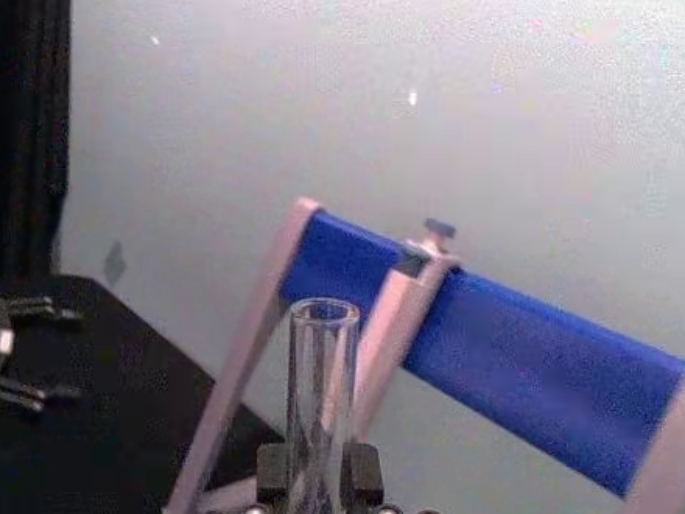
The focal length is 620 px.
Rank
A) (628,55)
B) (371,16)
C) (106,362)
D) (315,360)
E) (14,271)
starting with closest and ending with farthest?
1. (315,360)
2. (628,55)
3. (371,16)
4. (106,362)
5. (14,271)

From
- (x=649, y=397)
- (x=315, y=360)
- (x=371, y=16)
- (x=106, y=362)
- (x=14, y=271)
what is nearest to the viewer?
(x=315, y=360)

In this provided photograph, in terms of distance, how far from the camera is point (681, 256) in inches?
15.14

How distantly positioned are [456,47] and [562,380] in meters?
0.28

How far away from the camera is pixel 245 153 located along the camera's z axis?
0.68 metres

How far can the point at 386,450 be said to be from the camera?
1.804ft

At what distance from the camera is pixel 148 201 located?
831 mm

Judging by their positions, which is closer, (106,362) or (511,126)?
(511,126)

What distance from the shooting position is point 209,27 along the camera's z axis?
709mm

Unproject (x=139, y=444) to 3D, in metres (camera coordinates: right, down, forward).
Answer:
(-0.197, 0.183, 0.577)

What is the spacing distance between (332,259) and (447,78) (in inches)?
6.97

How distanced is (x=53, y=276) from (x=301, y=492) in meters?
0.91

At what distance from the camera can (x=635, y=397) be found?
29.1 centimetres

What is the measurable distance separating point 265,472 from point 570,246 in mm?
340

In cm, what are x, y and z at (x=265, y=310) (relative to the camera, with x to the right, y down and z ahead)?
(-5.8, 4.0, 45.5)

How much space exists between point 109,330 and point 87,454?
0.28 metres

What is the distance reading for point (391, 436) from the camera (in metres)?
0.55

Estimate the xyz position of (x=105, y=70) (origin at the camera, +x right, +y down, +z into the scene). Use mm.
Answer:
(-359, -281, 901)

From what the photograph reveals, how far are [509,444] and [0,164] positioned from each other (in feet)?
3.01

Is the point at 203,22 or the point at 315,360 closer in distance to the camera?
the point at 315,360

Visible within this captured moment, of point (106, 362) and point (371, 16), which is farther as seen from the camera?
point (106, 362)

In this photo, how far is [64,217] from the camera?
3.418 feet

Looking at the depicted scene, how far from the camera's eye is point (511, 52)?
0.45m
